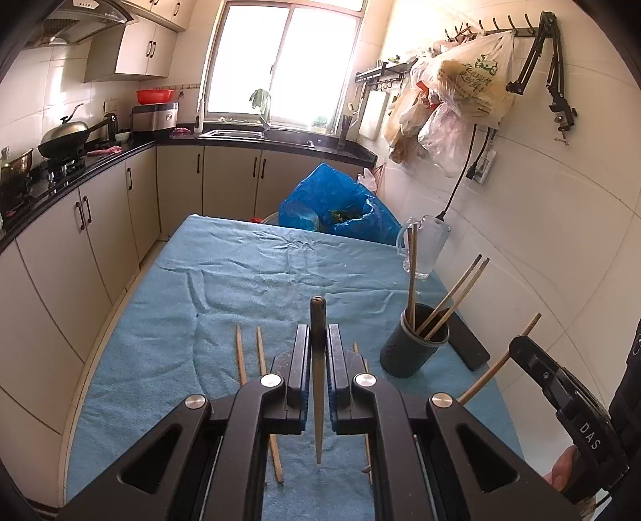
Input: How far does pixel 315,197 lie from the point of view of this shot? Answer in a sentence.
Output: The depth is 0.87m.
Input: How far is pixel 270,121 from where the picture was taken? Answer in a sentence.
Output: It's 1.76m away.
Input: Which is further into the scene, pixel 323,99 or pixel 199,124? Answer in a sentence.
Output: The more distant is pixel 323,99.
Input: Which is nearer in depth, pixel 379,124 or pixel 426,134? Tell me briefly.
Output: Closer: pixel 426,134
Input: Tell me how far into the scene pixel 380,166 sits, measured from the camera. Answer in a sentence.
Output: Pixel 380,166 sits about 1.33m away.
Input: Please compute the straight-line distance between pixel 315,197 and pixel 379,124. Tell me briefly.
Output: About 0.93m apart.
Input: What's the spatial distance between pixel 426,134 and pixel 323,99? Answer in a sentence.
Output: The distance is about 1.44m.
